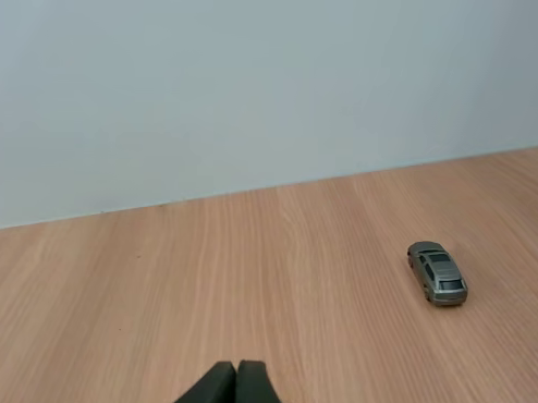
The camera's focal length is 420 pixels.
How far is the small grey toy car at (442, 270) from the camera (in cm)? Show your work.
Physical span ≈ 2.8 cm
Edge pixels: (419, 282), (455, 264)
Apparent span = √((455 - 419)² + (282 - 264)²) = 40 px
Depth = focal length · physical span / apparent span = 420 · 2.8 / 40 = 29.4 cm
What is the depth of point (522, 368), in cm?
24.9
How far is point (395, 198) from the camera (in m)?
0.429
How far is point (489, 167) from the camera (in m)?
0.457
